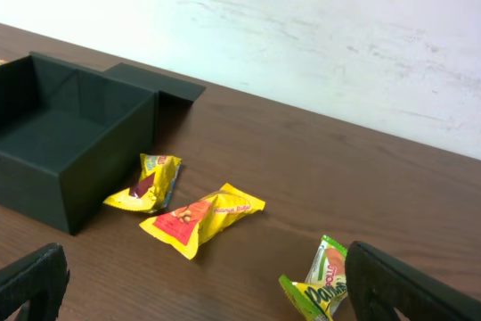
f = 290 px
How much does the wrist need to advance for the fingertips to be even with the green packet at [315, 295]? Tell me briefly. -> Looks like 84 millimeters.
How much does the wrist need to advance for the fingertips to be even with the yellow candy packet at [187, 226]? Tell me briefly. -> Looks like 142 millimeters.
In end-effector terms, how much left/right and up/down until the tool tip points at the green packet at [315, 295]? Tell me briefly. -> That's 87 millimeters right and 114 millimeters down.
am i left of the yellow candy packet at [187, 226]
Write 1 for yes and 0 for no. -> 0
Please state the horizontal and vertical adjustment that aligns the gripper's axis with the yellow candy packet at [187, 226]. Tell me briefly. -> Move the gripper 14 millimeters left and 94 millimeters down.
